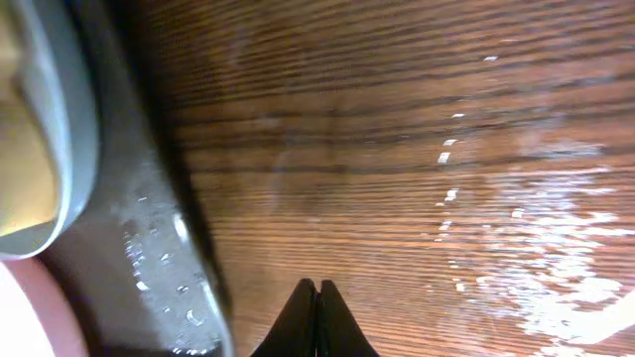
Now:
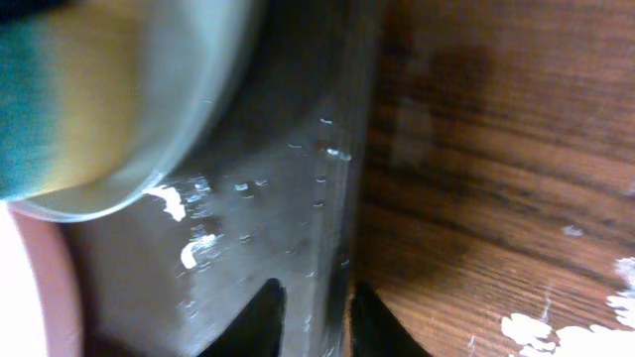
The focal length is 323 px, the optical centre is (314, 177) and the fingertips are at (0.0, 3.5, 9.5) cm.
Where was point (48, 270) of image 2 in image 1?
[44, 300]
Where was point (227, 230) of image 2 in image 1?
[140, 226]
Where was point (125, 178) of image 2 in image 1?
[57, 207]
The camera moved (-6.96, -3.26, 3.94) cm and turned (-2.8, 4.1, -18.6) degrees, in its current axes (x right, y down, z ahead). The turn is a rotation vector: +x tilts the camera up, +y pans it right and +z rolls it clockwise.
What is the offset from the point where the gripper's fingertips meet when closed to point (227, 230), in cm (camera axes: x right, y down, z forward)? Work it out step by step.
Match in image 1: (140, 226)
Lens distortion: small
Without the rotation = (140, 226) rotated by (2.8, -4.1, 18.6) degrees = (105, 148)
Shift in x = 105 − 227 = -122 px
Pixels from centre = 105 − 314 = -209 px
Depth = (focal length × move right − pixels from centre × move ahead) ÷ shift = (323 × (-6.96) − (-209) × 3.94) ÷ (-122) = (-2248.08 − (-823.46)) ÷ (-122) = -1424.62 ÷ (-122) = 11.7 cm
Right of the camera = (x − centre x) × depth ÷ focal length = (227 − 314) × 11.7 ÷ 323 = -3.2 cm
Down from the camera = (y − centre y) × depth ÷ focal length = (230 − 177) × 11.7 ÷ 323 = 1.9 cm
Offset = (right, down, depth) − fingertips = (-3.2, 1.9, 11.7) − (0.0, 3.5, 9.5) = (-3.2, -1.6, 2.2) cm
Would the fingertips close on that exact spot? no
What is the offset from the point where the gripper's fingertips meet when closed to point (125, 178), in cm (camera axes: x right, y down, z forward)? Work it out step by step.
Match in image 1: (57, 207)
Lens distortion: small
Without the rotation = (57, 207) rotated by (2.8, -4.1, 18.6) degrees = (23, 100)
Shift in x = 23 − 125 = -102 px
Pixels from centre = 23 − 314 = -291 px
Depth = (focal length × move right − pixels from centre × move ahead) ÷ shift = (323 × (-6.96) − (-291) × 3.94) ÷ (-102) = (-2248.08 − (-1146.54)) ÷ (-102) = -1101.54 ÷ (-102) = 10.8 cm
Right of the camera = (x − centre x) × depth ÷ focal length = (125 − 314) × 10.8 ÷ 323 = -6.3 cm
Down from the camera = (y − centre y) × depth ÷ focal length = (178 − 177) × 10.8 ÷ 323 = 0.0 cm
Offset = (right, down, depth) − fingertips = (-6.3, 0.0, 10.8) − (0.0, 3.5, 9.5) = (-6.3, -3.5, 1.3) cm
Would the fingertips close on that exact spot? no
